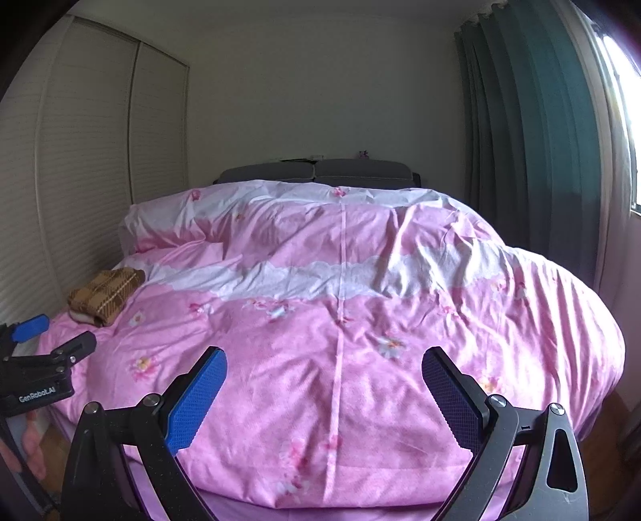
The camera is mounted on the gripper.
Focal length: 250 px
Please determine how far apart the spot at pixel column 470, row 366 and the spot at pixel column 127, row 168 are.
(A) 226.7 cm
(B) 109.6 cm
(A)

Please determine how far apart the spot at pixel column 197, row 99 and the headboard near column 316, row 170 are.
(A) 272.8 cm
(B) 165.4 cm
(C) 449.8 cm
(B)

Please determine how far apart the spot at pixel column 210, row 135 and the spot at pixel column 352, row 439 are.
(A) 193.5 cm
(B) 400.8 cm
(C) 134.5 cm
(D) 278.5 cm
(D)

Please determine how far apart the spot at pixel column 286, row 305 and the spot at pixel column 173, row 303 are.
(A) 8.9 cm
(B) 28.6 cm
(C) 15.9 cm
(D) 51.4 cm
(B)

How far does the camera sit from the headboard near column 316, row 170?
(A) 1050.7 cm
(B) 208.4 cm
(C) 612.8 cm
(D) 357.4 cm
(B)

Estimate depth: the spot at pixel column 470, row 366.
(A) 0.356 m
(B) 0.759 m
(A)

